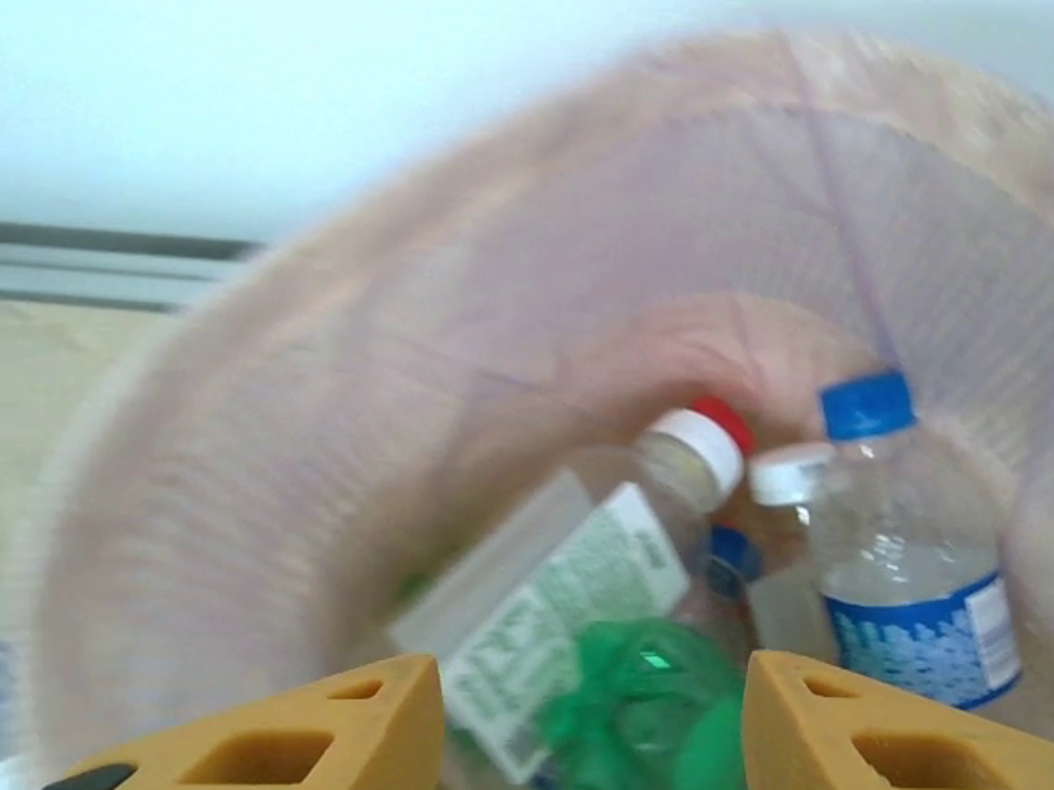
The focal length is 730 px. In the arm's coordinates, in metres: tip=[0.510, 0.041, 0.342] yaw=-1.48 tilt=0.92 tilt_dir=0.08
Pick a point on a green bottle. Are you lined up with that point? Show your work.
Green bottle: at (650, 726)
Going straight down, the gripper lands at: (594, 737)
Offset right in the image ≈ 0.016 m
Offset up in the image ≈ 0.004 m
Image right, in the arm's axes = (cos(yaw), sin(yaw)) = (cos(-1.48), sin(-1.48)) = (0.091, -0.996)
Image up, in the arm's axes = (-sin(yaw), cos(yaw)) = (0.996, 0.091)
Move = offset right × image right + offset up × image up = 0.016 × (0.091, -0.996) + 0.004 × (0.996, 0.091) = (0.005, -0.016) m
New position = tip + move = (0.510, 0.041) + (0.005, -0.016) = (0.515, 0.025) m
Length of the move = √(0.005² + (-0.016)²) = 0.017 m
Lined up (within 0.02 m)? 0.017 < 0.02, so yes
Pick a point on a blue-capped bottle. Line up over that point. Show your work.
Blue-capped bottle: at (912, 540)
Going straight down, the gripper lands at: (594, 737)
Offset right in the image ≈ 0.106 m
Offset up in the image ≈ 0.062 m
Image right, in the arm's axes = (cos(yaw), sin(yaw)) = (cos(-1.48), sin(-1.48)) = (0.091, -0.996)
Image up, in the arm's axes = (-sin(yaw), cos(yaw)) = (0.996, 0.091)
Move = offset right × image right + offset up × image up = 0.106 × (0.091, -0.996) + 0.062 × (0.996, 0.091) = (0.071, -0.100) m
New position = tip + move = (0.510, 0.041) + (0.071, -0.100) = (0.581, -0.059) m
Length of the move = √(0.071² + (-0.100)²) = 0.123 m
Lined up already (within 0.02 m)? 0.123 ≥ 0.02, so no
